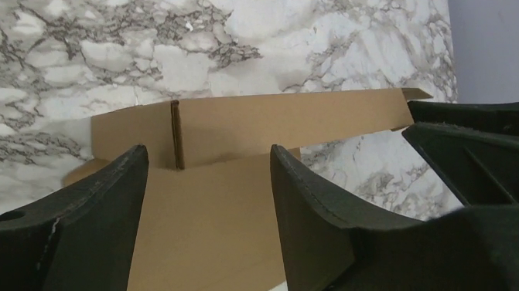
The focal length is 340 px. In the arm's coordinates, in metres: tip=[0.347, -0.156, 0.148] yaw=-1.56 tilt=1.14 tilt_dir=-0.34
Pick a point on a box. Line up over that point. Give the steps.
Box: pixel (208, 242)
Spot straight below the gripper: (207, 151)
Offset right in the image ≈ 0.094 m
Offset up in the image ≈ -0.078 m
Image right, in the arm's axes = (cos(yaw), sin(yaw)) = (cos(-1.56), sin(-1.56)) = (0.011, -1.000)
Image up, in the arm's axes = (-sin(yaw), cos(yaw)) = (1.000, 0.011)
Move = offset right * image right + offset up * image up = 0.094 * (0.011, -1.000) + (-0.078) * (1.000, 0.011) = (-0.077, -0.095) m
Target = tip + move = (0.347, -0.156) + (-0.077, -0.095) = (0.270, -0.251) m
Distance to move = sqrt((-0.077)^2 + (-0.095)^2) = 0.122 m
Already lined up (within 0.02 m)? 0.122 >= 0.02, so no
